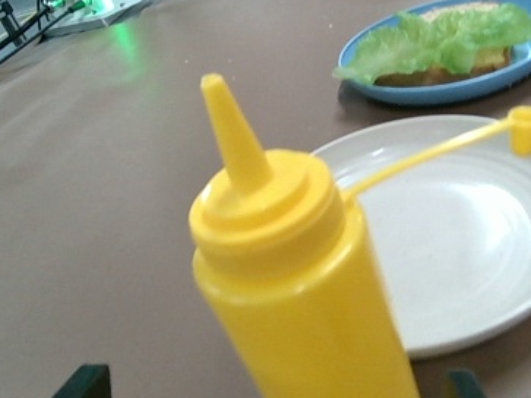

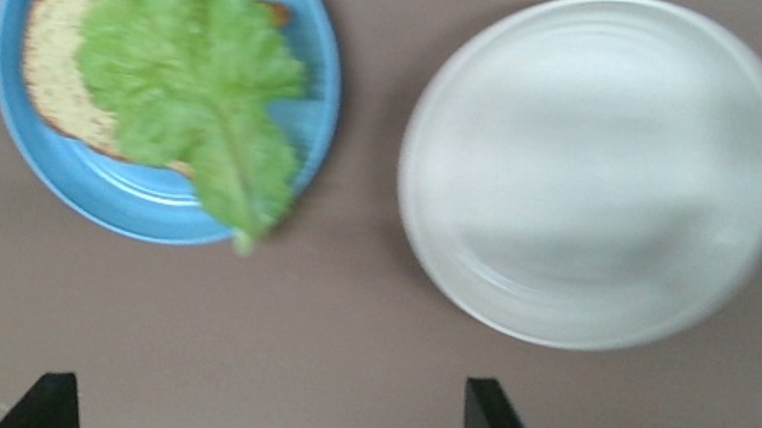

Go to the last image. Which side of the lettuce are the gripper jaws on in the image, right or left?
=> right
